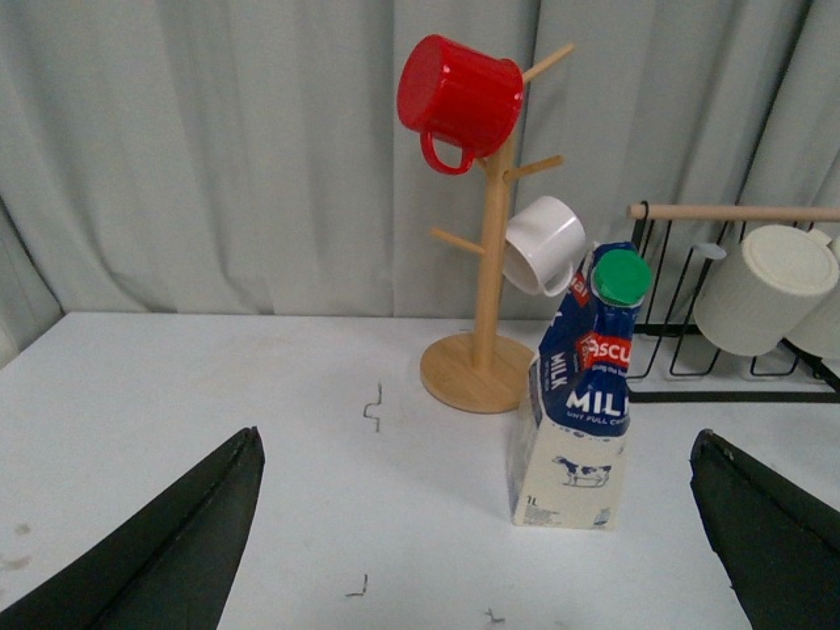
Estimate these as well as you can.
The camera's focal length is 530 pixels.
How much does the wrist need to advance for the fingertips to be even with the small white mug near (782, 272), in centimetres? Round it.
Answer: 31 centimetres
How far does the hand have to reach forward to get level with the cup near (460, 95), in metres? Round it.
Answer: 0.31 metres
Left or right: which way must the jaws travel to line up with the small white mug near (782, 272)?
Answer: right
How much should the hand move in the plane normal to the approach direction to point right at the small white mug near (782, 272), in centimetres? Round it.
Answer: right 28 centimetres and down 10 centimetres
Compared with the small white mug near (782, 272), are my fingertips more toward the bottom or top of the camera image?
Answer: bottom
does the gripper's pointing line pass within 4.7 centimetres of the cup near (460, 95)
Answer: yes
